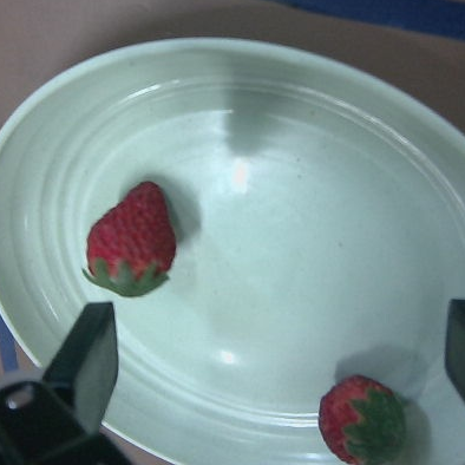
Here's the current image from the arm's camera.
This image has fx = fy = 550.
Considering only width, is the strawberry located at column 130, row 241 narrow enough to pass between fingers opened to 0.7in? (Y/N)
N

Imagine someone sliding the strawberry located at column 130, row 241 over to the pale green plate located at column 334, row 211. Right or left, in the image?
right

